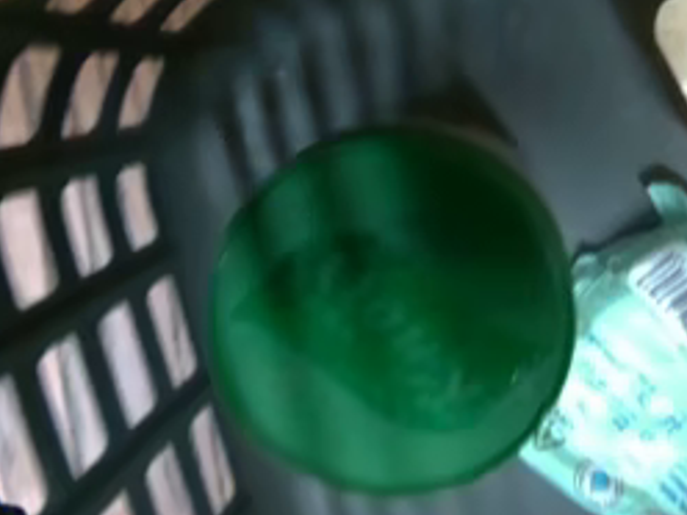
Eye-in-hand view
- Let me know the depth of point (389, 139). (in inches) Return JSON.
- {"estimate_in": 6.1}
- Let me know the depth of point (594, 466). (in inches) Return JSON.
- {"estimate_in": 9.0}
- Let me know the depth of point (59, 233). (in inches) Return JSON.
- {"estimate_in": 7.7}
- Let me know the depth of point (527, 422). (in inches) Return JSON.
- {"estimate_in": 6.3}
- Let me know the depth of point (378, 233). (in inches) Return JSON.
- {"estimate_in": 6.3}
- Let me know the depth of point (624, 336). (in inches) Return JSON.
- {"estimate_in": 8.8}
